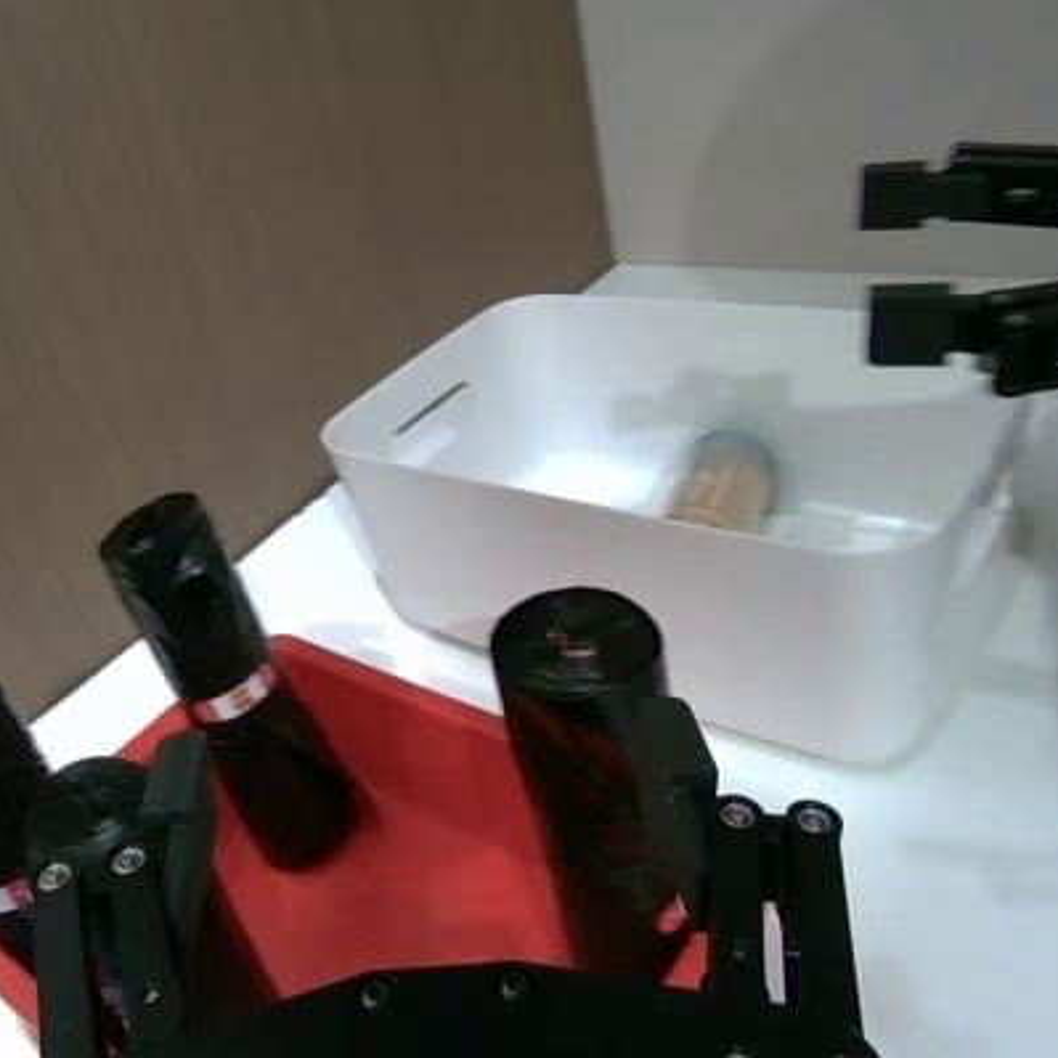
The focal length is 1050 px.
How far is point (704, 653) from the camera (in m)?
0.43
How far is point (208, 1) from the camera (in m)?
0.60
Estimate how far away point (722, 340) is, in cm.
57.0
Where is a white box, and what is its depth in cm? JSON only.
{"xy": [849, 648], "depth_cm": 38.1}
